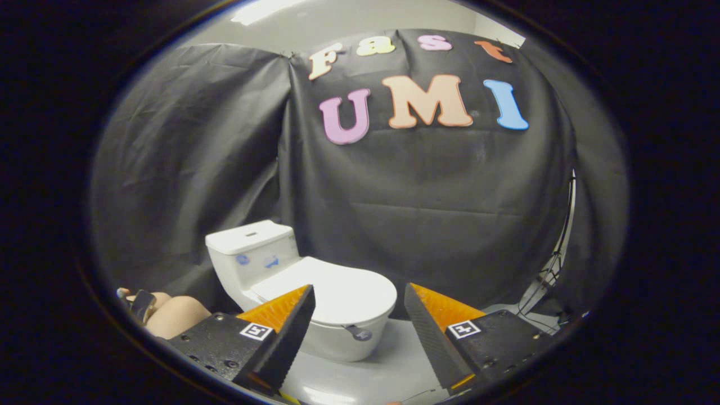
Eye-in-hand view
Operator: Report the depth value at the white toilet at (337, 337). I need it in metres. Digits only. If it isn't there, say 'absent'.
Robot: 0.326
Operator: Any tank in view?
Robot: yes
